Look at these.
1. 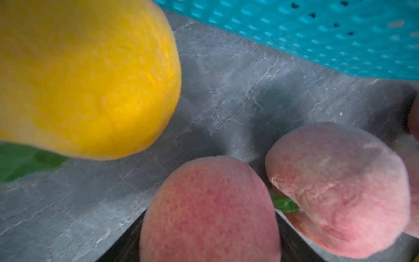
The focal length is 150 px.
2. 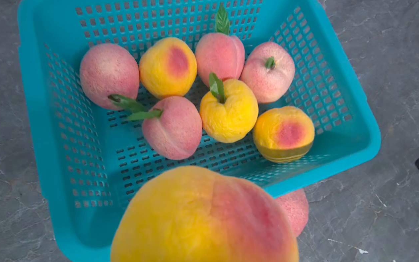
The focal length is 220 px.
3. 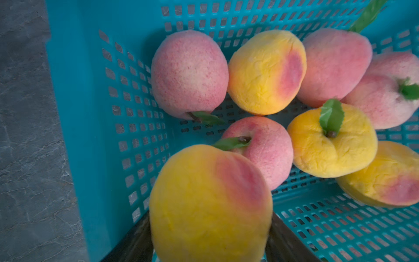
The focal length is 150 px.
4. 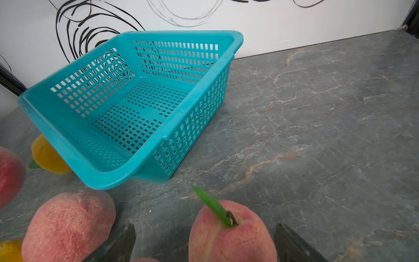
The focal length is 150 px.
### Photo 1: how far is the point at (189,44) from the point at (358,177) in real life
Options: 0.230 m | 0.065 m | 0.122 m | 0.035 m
0.122 m

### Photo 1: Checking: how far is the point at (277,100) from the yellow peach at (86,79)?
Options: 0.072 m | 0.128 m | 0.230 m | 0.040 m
0.128 m

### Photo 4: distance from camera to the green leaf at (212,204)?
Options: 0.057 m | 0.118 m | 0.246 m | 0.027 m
0.118 m

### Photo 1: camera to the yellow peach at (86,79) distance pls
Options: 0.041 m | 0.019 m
0.041 m

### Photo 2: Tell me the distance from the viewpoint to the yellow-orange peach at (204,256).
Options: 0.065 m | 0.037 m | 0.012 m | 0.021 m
0.065 m

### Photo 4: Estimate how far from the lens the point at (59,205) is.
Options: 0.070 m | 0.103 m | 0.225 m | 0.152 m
0.152 m

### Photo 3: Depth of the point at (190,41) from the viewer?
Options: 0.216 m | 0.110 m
0.110 m

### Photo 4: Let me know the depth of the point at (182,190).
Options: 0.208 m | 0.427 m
0.208 m

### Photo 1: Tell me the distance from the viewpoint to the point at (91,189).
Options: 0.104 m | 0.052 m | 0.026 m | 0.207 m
0.104 m

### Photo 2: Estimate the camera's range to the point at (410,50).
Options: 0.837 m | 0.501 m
0.501 m

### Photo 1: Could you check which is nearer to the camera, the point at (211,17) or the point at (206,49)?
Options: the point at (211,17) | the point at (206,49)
the point at (211,17)

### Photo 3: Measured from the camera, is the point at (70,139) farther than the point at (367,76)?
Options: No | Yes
No

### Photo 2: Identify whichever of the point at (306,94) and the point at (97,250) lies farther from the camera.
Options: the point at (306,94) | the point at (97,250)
the point at (306,94)

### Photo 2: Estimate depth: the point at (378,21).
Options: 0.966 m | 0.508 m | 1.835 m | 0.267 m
0.508 m

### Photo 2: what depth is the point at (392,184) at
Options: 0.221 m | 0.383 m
0.383 m

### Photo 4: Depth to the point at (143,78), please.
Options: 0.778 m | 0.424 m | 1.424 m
0.424 m

